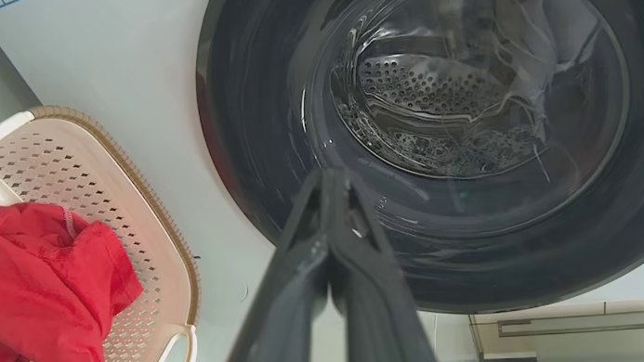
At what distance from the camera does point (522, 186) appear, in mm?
486mm
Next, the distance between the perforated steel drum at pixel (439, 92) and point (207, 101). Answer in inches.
9.3in
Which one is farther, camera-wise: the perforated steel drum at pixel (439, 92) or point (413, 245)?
point (413, 245)
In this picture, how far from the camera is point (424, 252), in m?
0.545m
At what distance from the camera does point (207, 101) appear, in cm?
43.2cm
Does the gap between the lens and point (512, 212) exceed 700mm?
no
